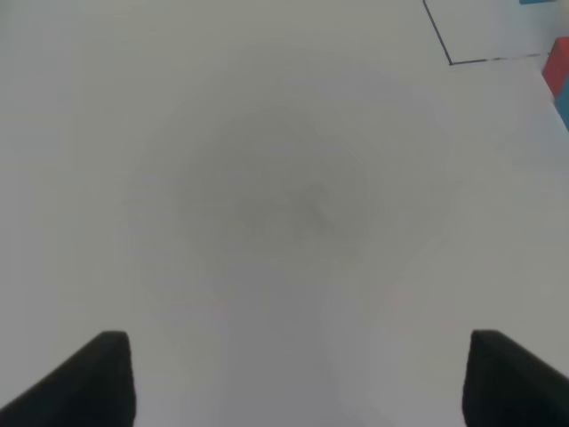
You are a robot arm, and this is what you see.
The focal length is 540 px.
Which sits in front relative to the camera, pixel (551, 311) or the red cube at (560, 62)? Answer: Pixel (551, 311).
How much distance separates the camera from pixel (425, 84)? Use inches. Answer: 19.9 inches.
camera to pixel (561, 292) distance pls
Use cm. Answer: 37.9 centimetres.
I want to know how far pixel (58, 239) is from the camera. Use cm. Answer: 41.7 centimetres.
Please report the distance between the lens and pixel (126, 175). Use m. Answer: 0.452 metres.
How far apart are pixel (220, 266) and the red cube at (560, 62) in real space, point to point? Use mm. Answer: 348 millimetres.
